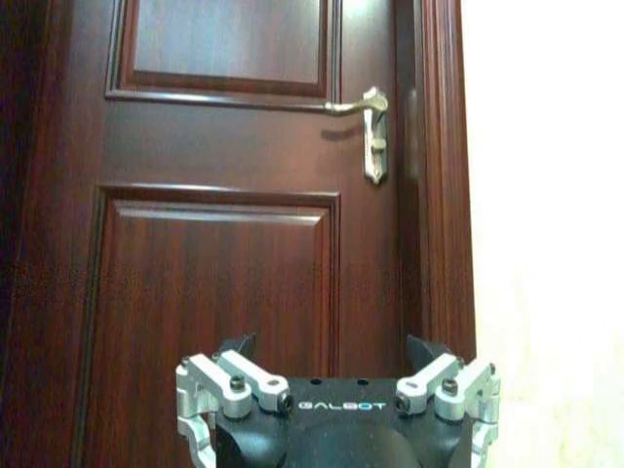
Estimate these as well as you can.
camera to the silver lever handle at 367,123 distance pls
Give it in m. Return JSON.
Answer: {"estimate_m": 0.606}
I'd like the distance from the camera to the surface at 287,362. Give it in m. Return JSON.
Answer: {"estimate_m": 0.553}
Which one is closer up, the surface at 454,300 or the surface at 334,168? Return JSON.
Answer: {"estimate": "surface at 454,300"}
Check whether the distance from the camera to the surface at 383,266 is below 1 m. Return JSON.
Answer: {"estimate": true}
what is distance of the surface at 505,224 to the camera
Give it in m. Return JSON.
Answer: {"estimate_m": 0.511}
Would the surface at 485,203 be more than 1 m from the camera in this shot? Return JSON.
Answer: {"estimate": false}
